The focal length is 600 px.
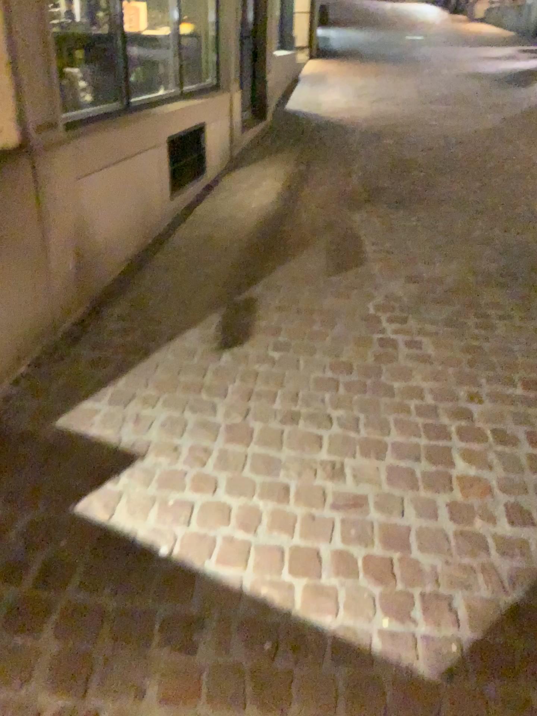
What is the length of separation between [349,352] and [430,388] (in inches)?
13.6

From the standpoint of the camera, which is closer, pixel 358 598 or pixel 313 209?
pixel 358 598

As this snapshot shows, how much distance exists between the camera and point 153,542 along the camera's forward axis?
59.1 inches

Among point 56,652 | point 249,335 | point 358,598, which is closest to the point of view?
point 56,652

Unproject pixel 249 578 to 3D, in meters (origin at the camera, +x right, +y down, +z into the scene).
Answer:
(-0.04, 0.55, 1.43)

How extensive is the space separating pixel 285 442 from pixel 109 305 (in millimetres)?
1137

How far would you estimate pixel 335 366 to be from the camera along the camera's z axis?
223cm

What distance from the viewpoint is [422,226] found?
355cm

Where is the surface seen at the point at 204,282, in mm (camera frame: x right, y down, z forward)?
(-297, -319, 2811)

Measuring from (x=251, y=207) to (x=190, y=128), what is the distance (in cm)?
59

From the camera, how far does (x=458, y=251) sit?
128 inches

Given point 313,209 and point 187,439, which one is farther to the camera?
point 313,209

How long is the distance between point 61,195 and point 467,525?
1777mm

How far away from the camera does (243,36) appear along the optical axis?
4.80 m

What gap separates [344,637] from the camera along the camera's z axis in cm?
131

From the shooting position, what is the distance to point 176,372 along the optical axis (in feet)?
7.07

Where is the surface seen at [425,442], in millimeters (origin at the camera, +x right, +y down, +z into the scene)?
(500, 291, 1895)

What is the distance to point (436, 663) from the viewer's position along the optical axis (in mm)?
1275

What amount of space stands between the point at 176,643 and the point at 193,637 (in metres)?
0.04

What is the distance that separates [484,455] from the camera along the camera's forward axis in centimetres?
186

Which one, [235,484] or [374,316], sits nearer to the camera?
[235,484]

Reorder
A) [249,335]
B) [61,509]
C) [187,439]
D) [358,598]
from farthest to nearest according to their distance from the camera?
[249,335] > [187,439] > [61,509] > [358,598]

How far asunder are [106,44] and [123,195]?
0.74 metres
